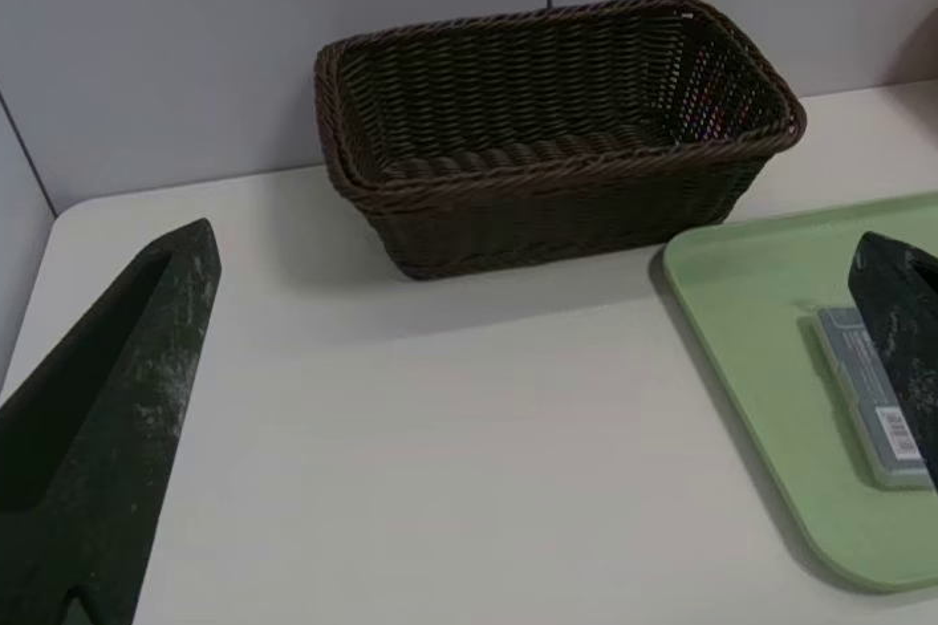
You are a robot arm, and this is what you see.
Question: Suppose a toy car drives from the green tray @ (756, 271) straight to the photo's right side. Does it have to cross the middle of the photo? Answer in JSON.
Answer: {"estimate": "no"}

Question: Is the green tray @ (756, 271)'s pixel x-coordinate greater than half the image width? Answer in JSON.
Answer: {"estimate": "yes"}

